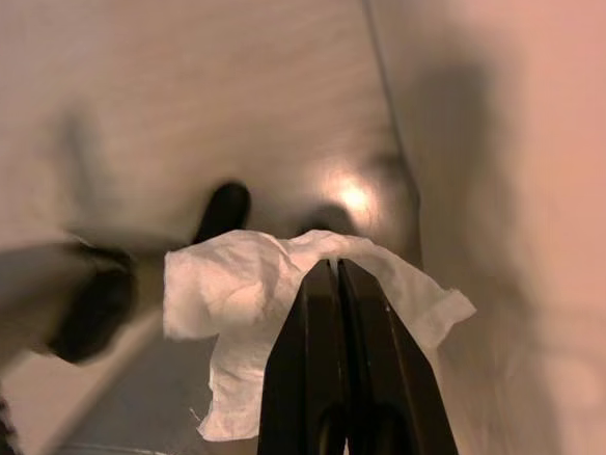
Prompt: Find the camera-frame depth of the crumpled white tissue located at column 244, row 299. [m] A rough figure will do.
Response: About 0.12 meters

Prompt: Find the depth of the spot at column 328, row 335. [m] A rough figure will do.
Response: About 0.08 meters

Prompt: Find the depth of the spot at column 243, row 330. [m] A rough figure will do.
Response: About 0.12 meters

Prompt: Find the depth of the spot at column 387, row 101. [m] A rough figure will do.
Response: About 0.61 meters

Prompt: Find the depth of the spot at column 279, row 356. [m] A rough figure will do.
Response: About 0.08 meters

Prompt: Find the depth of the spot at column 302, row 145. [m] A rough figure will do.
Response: About 0.63 meters

